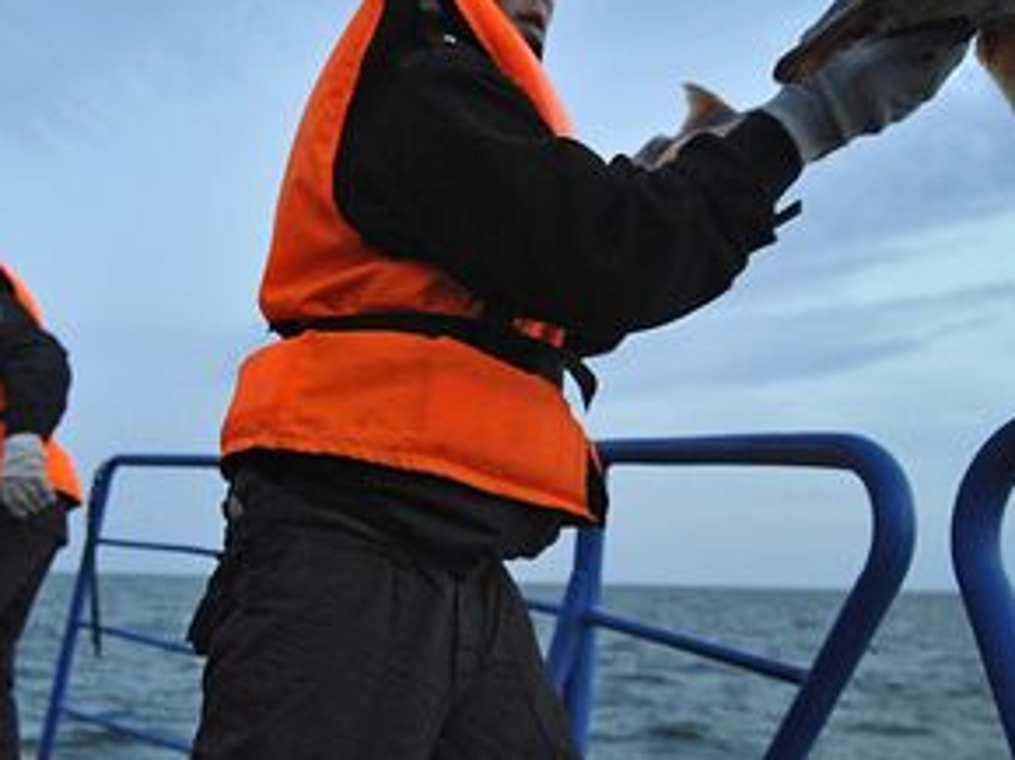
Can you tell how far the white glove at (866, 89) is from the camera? about 1.25 m
